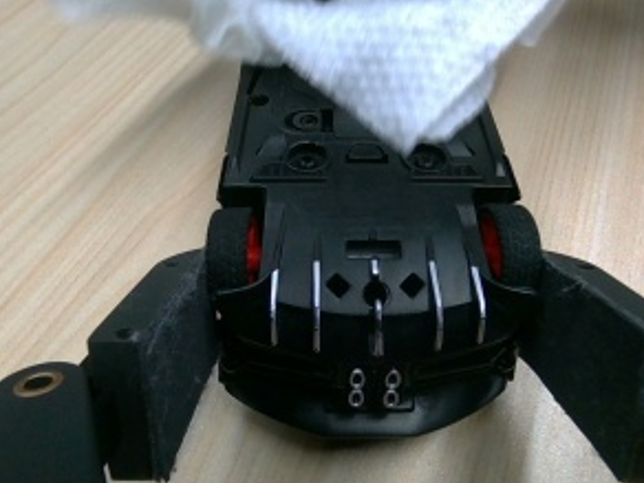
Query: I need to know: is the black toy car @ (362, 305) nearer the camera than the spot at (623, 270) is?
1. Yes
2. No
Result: 1.
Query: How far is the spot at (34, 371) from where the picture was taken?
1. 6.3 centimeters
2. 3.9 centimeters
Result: 1.
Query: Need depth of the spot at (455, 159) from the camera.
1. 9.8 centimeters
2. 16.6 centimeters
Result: 1.
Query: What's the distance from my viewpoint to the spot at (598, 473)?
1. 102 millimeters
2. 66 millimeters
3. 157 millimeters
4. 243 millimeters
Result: 1.
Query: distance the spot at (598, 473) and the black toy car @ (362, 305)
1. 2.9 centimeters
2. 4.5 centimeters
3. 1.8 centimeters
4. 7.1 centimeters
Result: 4.
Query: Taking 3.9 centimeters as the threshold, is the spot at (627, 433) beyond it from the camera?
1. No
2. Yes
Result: 2.
